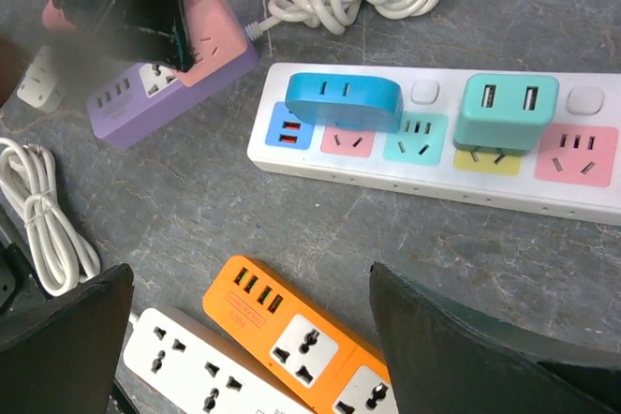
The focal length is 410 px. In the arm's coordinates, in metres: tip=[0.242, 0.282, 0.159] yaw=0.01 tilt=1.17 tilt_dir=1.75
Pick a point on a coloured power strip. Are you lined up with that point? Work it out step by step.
Coloured power strip: pixel (574, 180)
Where the gripper would land, going straight down: (331, 299)
Error right in the image ≈ 0.142 m
Error up in the image ≈ 0.058 m
Image right, in the arm's axes = (cos(yaw), sin(yaw)) = (cos(0.01), sin(0.01)) = (1.000, 0.010)
Image up, in the arm's axes = (-sin(yaw), cos(yaw)) = (-0.010, 1.000)
Move = error right * image right + error up * image up = 0.142 * (1.000, 0.010) + 0.058 * (-0.010, 1.000) = (0.141, 0.059) m
New position = tip + move = (0.242, 0.282) + (0.141, 0.059) = (0.383, 0.341) m
Length of the move = sqrt(0.141^2 + 0.059^2) = 0.153 m
Lined up (within 0.02 m)? 0.153 >= 0.02, so no
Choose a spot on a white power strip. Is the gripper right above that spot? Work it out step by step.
White power strip: pixel (201, 372)
Where the gripper would land, going straight down: (331, 299)
Error right in the image ≈ -0.085 m
Error up in the image ≈ -0.049 m
Image right, in the arm's axes = (cos(yaw), sin(yaw)) = (cos(0.01), sin(0.01)) = (1.000, 0.010)
Image up, in the arm's axes = (-sin(yaw), cos(yaw)) = (-0.010, 1.000)
Move = error right * image right + error up * image up = -0.085 * (1.000, 0.010) + (-0.049) * (-0.010, 1.000) = (-0.085, -0.050) m
New position = tip + move = (0.242, 0.282) + (-0.085, -0.050) = (0.157, 0.232) m
Length of the move = sqrt((-0.085)^2 + (-0.050)^2) = 0.099 m
Lined up (within 0.02 m)? 0.099 >= 0.02, so no
